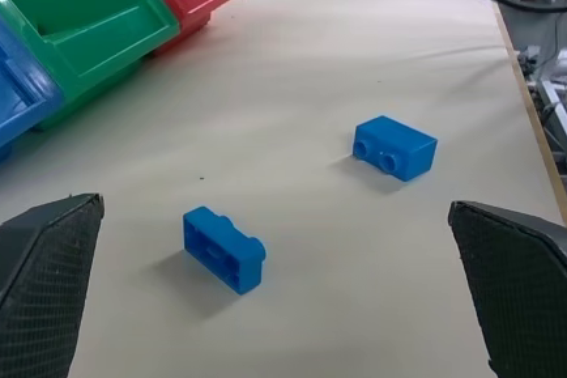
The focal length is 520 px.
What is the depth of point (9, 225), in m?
0.078
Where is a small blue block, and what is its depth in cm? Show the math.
Location: (231, 255)
Edge pixels: (184, 215), (260, 277)
Size in pixels = sqrt((260 - 184)^2 + (277 - 215)^2) = 98 px
Physical size: about 3.4 cm
Depth = focal length * physical size / size in pixels = 520 * 3.4 / 98 = 18.0 cm
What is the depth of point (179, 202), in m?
0.213
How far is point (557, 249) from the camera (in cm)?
7.2
